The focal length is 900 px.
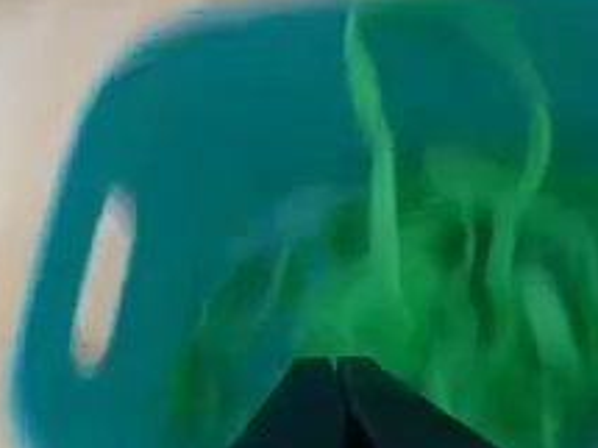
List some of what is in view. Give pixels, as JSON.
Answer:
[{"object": "green rubber bands", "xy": [527, 276]}]

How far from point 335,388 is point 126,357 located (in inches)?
3.79

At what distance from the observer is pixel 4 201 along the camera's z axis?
257mm

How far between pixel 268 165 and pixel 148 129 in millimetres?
29

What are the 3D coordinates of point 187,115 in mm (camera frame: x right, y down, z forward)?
(-23, -22, 187)

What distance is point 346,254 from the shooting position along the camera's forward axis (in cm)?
19.8

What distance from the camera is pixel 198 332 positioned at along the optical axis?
20.3cm

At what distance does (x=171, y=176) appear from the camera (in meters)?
0.19

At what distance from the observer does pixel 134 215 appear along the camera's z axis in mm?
188

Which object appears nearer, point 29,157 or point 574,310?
point 574,310

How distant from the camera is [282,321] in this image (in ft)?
0.66

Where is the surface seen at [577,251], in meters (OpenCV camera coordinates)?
(0.056, 0.006, 0.186)

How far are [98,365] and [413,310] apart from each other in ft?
0.20

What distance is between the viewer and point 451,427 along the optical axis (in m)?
0.09

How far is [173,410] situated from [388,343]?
0.05 metres

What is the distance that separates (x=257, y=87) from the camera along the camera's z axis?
0.605 feet

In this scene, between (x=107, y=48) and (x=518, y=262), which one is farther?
(x=107, y=48)
